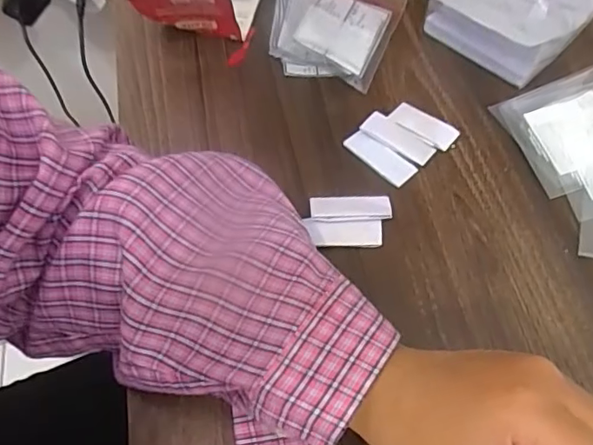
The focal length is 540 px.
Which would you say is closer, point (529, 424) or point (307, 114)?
point (529, 424)

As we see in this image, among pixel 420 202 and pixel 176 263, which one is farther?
pixel 420 202

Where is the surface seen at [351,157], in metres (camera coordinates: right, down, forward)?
(0.035, -0.040, 0.340)

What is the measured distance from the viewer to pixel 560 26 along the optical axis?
33.5 cm

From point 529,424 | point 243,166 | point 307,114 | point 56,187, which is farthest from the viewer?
point 307,114

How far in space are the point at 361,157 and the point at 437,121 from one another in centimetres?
5.7

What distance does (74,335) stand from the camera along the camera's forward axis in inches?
10.47

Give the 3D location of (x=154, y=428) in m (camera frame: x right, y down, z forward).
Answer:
(-0.068, 0.099, 0.258)

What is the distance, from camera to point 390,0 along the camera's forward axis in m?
0.400

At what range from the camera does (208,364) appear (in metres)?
0.219

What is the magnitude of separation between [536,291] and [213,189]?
179 mm

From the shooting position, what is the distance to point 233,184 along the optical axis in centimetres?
27.8

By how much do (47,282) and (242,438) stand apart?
0.369 ft

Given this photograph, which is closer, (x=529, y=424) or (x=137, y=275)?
(x=529, y=424)

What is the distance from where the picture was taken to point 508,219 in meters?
0.308

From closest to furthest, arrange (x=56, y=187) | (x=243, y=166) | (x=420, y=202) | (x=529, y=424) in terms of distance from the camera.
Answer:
(x=529, y=424) → (x=56, y=187) → (x=243, y=166) → (x=420, y=202)

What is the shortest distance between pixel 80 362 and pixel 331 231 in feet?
1.049

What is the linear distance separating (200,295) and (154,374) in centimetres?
3.9

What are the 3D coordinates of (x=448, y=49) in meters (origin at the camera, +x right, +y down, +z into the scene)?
(0.109, -0.122, 0.387)

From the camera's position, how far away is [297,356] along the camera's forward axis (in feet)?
0.683

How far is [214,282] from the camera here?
0.230 m

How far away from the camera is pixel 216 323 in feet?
0.752

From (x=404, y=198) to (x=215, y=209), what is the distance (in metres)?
0.119
